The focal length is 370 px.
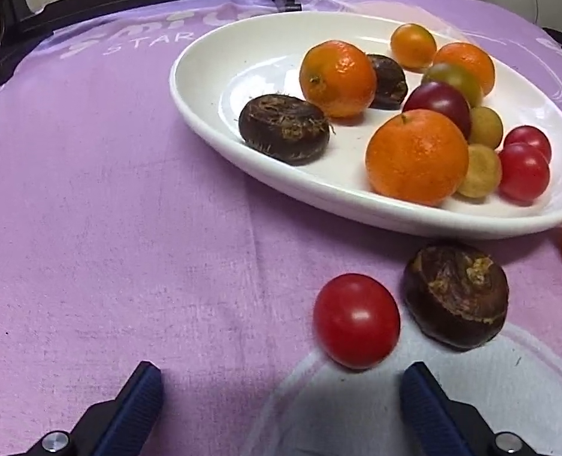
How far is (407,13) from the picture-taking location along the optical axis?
0.362 metres

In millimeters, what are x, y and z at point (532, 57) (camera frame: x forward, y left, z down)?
(330, -296, -216)

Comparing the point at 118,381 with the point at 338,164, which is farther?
the point at 338,164

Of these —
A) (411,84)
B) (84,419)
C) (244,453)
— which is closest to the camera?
(84,419)

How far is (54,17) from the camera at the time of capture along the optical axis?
342mm

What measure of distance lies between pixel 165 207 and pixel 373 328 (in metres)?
0.108

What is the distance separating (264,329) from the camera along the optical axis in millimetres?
125

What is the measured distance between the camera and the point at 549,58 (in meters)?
0.337

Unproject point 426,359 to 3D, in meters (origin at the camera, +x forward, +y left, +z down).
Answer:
(0.117, -0.052, 0.045)

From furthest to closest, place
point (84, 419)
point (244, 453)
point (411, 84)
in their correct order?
point (411, 84)
point (244, 453)
point (84, 419)

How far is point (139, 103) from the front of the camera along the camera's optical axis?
228 millimetres

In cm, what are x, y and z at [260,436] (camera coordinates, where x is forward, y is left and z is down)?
(10.1, 0.6, 6.4)

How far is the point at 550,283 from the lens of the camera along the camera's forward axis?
0.138m

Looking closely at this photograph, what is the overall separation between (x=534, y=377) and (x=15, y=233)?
0.806 feet

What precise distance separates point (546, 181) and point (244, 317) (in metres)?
0.155

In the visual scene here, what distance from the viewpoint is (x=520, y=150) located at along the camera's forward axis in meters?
0.149

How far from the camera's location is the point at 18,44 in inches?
13.28

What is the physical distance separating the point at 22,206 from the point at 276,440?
0.573ft

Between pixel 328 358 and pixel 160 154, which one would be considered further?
pixel 160 154

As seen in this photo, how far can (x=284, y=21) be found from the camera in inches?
10.48

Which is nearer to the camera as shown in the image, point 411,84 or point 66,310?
point 66,310

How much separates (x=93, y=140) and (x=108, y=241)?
3.47 inches

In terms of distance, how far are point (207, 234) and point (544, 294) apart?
154 millimetres
